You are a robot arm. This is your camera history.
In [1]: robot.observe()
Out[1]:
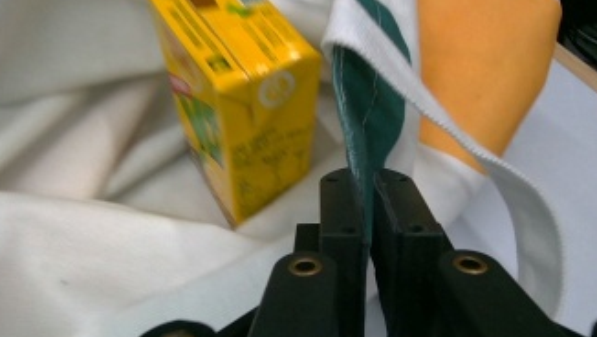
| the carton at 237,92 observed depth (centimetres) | 13 |
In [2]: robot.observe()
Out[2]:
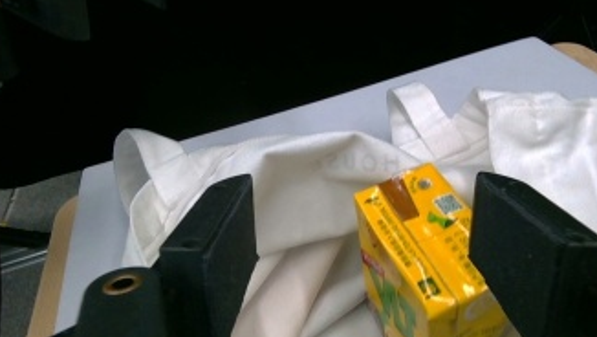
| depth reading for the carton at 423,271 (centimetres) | 14 |
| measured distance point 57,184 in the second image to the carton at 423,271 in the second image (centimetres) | 167 |
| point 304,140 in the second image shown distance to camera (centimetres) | 20 |
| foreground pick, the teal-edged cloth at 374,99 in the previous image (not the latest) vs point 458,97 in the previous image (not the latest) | teal-edged cloth at 374,99 in the previous image (not the latest) |
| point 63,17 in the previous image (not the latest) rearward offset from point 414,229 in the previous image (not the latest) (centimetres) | 11 |
